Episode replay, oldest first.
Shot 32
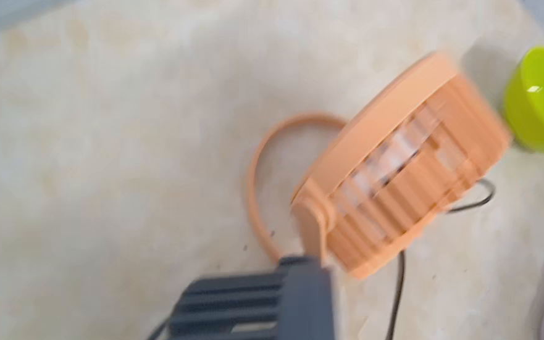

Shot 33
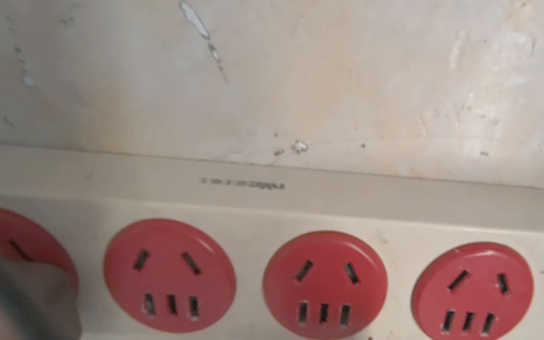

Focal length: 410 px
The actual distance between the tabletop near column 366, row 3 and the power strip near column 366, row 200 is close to five centimetres.
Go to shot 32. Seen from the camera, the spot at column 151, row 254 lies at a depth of twenty-six centimetres.
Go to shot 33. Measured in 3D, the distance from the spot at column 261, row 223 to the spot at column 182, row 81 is five centimetres.
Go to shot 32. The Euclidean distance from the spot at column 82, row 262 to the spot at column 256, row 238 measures ten centimetres.
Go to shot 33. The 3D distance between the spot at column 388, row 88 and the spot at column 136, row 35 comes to seven centimetres.
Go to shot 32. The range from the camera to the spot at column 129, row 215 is twenty-seven centimetres.
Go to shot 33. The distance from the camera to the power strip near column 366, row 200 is twelve centimetres.
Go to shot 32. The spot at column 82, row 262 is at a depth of twenty-five centimetres.
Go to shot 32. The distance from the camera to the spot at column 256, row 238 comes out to twenty-nine centimetres.
